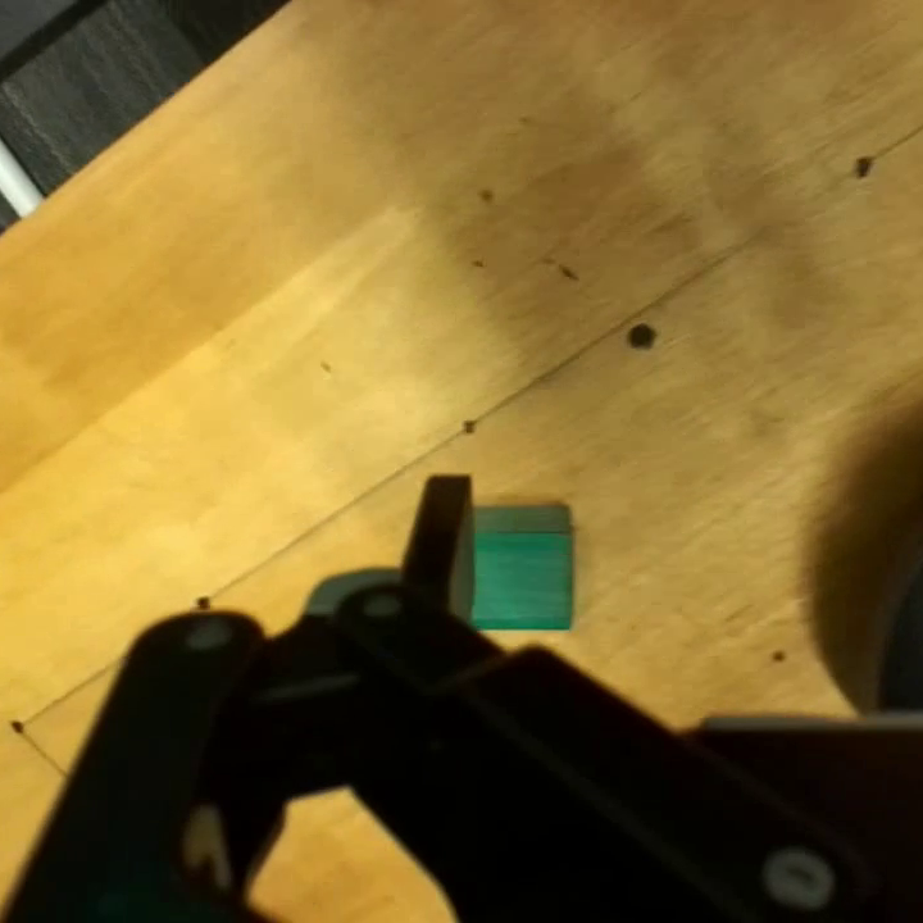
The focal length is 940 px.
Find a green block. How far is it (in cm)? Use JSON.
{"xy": [522, 533], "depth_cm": 34.8}
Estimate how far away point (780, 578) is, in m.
0.361
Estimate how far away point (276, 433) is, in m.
0.357
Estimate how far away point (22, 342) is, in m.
0.353
